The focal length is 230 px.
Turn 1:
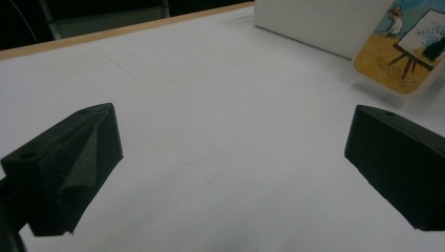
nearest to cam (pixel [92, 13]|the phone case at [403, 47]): The phone case at [403, 47]
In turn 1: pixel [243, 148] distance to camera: 19.3 cm
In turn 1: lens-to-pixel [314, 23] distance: 34.9 cm
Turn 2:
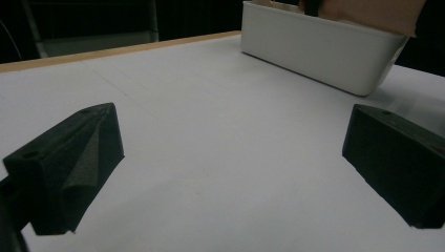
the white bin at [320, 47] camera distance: 35.1 cm
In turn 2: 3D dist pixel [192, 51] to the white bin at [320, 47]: 24.4 cm
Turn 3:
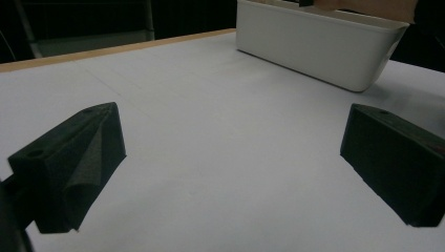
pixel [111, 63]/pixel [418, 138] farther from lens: Pixel [111, 63]
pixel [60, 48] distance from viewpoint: 144.5 cm
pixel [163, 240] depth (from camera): 13.9 cm
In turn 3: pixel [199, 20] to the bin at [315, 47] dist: 143.2 cm
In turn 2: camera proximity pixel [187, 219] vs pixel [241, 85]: Pixel [187, 219]
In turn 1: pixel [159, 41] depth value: 36.9 cm
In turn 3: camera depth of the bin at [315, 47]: 35.2 cm
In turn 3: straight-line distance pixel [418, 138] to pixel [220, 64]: 36.4 cm
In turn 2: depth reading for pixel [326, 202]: 17.8 cm
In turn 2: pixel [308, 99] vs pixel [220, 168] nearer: Pixel [220, 168]
